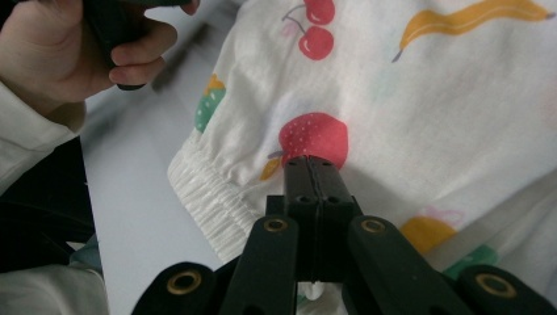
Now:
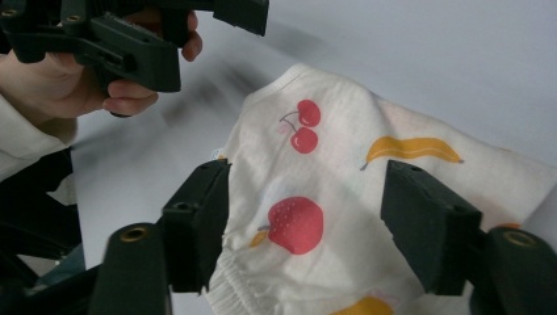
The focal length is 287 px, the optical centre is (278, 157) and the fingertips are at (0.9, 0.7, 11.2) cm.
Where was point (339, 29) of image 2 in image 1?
out of view
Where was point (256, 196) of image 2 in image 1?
[262, 117]
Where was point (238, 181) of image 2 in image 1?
[237, 100]
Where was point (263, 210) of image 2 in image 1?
[272, 133]
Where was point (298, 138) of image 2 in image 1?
[308, 41]
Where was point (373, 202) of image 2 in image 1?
[414, 95]
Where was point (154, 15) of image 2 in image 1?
out of view
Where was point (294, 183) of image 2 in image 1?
[309, 96]
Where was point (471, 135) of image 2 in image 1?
out of view
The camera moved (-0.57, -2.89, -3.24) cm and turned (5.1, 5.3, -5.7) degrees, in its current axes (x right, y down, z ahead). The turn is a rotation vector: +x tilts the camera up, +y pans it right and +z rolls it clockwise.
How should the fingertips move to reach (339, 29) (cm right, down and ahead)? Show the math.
In image 1: out of view, so can't triangulate
Depth ≈ 22.9 cm
Right of the camera = (x - centre x) * depth / focal length = (339 - 278) * 22.9 / 287 = 4.9 cm
Down from the camera = (y - centre y) * depth / focal length = (29 - 157) * 22.9 / 287 = -10.2 cm
From the fingertips = (right, down, depth) - fingertips = (4.9, -10.2, 22.9) - (0.9, 0.7, 11.2) = (4.0, -10.9, 11.7) cm
Between the fingers? no
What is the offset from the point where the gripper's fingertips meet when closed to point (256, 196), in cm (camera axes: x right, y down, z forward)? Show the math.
In image 1: (262, 117)
Lens distortion: small
With the camera's turn undone = (262, 117) rotated by (-5.1, -5.3, 5.7) degrees = (238, 140)
Parallax in y = 140 - 196 = -56 px
Pixels from centre = 140 - 157 = -17 px
Depth = (focal length * move down - pixels from centre * move ahead) / parallax = (287 * (-2.89) - (-17) * (-3.24)) / (-56) = (-829.43 - 55.08) / (-56) = -884.51 / (-56) = 15.8 cm
Right of the camera = (x - centre x) * depth / focal length = (256 - 278) * 15.8 / 287 = -1.2 cm
Down from the camera = (y - centre y) * depth / focal length = (196 - 157) * 15.8 / 287 = 2.1 cm
From the fingertips = (right, down, depth) - fingertips = (-1.2, 2.1, 15.8) - (0.9, 0.7, 11.2) = (-2.1, 1.4, 4.6) cm
Between the fingers? no
